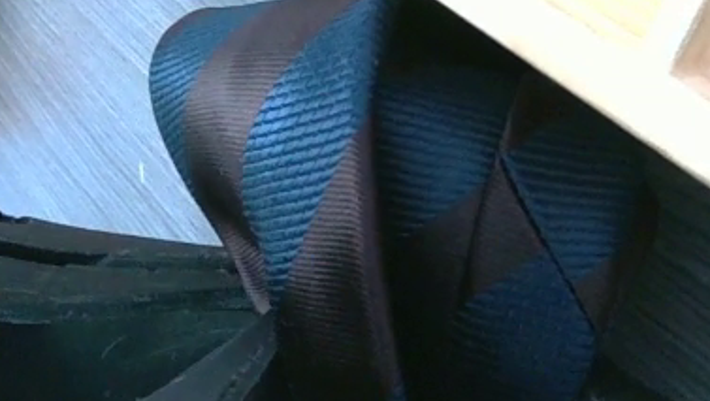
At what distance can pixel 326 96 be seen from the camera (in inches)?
3.92

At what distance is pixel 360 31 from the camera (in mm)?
100

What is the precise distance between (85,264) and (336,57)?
0.078 metres

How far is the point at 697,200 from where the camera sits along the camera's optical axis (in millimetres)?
117

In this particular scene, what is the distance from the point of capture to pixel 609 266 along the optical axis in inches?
3.77

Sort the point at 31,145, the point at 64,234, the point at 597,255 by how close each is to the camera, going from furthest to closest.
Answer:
the point at 31,145 → the point at 64,234 → the point at 597,255

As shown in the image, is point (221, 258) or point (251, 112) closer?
point (251, 112)

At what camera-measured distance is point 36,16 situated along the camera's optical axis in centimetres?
30.5

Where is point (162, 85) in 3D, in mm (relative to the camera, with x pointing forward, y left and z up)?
(126, 28, 17)

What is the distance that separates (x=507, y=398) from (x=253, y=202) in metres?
0.041

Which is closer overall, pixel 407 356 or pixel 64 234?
pixel 407 356

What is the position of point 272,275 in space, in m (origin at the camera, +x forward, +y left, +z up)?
(0.109, 0.011, -0.010)

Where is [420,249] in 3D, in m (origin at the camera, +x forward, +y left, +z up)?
(0.099, -0.008, -0.006)

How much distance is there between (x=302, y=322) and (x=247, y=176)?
2.1cm

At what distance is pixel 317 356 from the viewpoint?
10.8 centimetres

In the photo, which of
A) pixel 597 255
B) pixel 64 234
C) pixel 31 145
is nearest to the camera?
pixel 597 255

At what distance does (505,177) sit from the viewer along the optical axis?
0.095 metres

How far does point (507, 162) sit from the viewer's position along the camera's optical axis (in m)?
0.095

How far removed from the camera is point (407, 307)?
0.334 ft

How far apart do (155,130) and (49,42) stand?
7.7 centimetres

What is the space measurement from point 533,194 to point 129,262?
0.299 feet

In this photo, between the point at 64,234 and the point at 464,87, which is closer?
the point at 464,87
